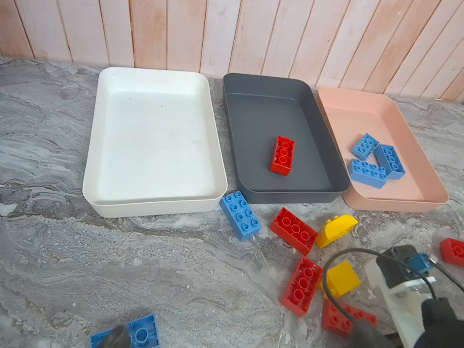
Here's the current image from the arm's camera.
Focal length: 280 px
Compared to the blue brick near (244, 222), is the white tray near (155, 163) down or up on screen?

up

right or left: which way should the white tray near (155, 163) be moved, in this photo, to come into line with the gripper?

right

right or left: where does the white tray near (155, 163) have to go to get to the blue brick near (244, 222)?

right

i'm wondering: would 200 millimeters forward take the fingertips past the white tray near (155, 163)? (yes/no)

no

